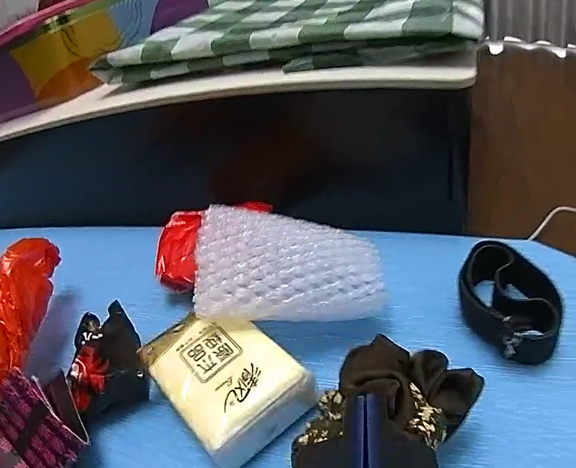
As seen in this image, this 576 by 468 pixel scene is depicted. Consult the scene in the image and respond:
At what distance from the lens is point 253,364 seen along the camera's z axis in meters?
0.185

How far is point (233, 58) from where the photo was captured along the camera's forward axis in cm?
26.6

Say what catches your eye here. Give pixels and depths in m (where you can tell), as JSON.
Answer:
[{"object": "tissue pack", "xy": [230, 389], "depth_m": 0.177}, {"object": "black band", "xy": [510, 299]}, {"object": "blue mat", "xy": [551, 448], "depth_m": 0.147}, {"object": "dark scrunchie", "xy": [402, 389], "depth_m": 0.133}]

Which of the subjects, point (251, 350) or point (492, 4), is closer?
point (251, 350)

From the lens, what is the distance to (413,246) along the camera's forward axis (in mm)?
261

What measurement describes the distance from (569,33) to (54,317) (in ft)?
6.984

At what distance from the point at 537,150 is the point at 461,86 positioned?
2.891ft

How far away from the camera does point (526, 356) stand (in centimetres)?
17.8

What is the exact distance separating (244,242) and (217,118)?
0.329 feet

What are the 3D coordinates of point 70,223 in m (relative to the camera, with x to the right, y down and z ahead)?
(-0.195, -0.014, 0.378)

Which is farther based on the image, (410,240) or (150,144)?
(150,144)

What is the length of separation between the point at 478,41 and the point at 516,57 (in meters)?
1.710

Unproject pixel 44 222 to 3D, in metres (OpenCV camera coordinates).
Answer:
(-0.233, -0.018, 0.392)

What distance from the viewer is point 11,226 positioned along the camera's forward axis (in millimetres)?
418

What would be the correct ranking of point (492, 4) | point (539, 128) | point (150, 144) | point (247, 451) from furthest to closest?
point (492, 4) > point (539, 128) > point (150, 144) > point (247, 451)

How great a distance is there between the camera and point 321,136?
255 mm

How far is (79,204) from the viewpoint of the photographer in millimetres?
359

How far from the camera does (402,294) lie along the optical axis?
23.4cm
